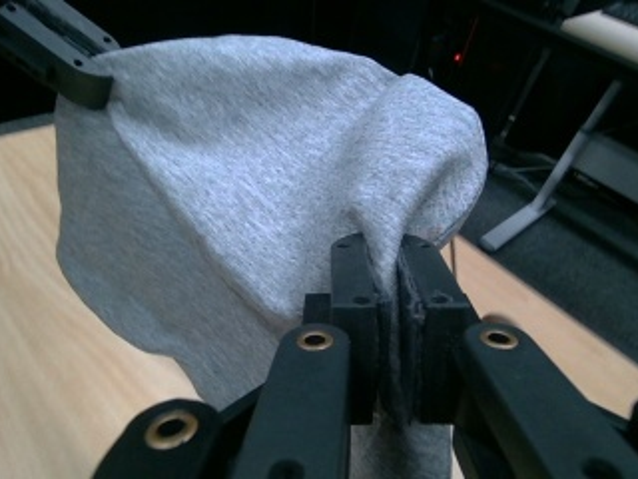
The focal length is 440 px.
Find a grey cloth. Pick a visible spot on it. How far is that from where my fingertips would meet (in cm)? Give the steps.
Where the fingertips would meet: pixel (376, 264), depth ≈ 11.2 cm
Grey cloth: pixel (262, 148), depth ≈ 17.9 cm
Ahead = object depth − fingertip depth = 17.9 − 11.2 = 6.7 cm
Right of the fingertips ≈ -4.2 cm
Down from the fingertips ≈ -4.4 cm
Distance = √(ahead² + right² + down²) = √(6.7² + (-4.2)² + (-4.4)²) = 9.0 cm
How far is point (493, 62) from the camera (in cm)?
187.7
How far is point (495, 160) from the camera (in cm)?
195.2
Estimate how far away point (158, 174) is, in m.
0.177
